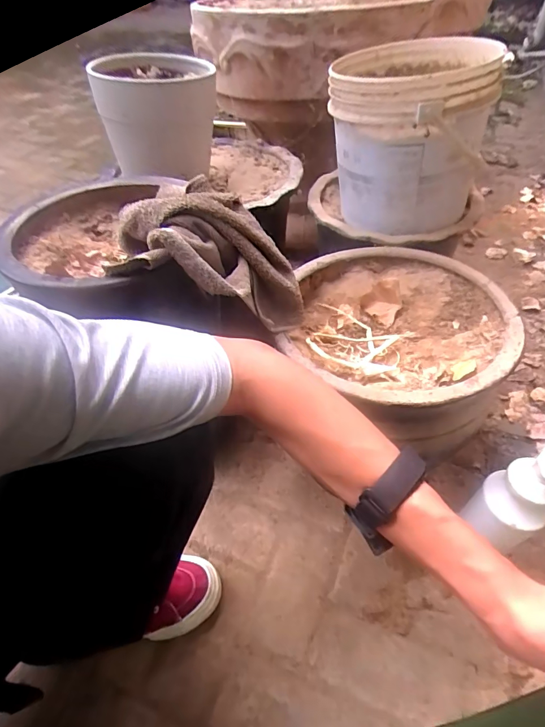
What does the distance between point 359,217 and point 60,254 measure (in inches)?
19.00

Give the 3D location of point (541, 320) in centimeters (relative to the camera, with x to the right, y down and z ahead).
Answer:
(65.3, -10.5, 100.3)

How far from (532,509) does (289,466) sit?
40.2 cm

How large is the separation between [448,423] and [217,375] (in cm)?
32.1

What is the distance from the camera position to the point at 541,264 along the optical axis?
114.6 cm

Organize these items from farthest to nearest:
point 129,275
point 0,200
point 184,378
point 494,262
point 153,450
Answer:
1. point 0,200
2. point 494,262
3. point 153,450
4. point 129,275
5. point 184,378

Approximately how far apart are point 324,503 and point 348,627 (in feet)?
0.622

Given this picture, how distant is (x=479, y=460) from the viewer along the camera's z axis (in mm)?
773

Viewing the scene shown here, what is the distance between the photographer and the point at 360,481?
0.314m

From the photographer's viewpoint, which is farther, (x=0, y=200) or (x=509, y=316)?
(x=0, y=200)

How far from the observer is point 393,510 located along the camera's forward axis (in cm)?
30.0

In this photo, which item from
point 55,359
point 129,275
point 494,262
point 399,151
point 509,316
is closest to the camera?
point 55,359

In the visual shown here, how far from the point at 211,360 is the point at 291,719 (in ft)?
1.699

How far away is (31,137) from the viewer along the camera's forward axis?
1.958m

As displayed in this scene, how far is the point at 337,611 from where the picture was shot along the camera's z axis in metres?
0.615

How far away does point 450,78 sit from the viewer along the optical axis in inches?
19.86

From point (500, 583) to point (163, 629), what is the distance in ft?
1.610

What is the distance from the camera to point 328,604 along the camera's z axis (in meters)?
0.624

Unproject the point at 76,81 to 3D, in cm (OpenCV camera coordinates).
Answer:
(-109.2, -156.9, 229.5)

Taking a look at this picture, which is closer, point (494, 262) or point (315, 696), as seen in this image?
point (315, 696)

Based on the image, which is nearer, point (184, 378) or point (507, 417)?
point (184, 378)

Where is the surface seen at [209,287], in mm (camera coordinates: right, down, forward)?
(-70, -84, 459)

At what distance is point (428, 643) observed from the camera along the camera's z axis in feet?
1.915
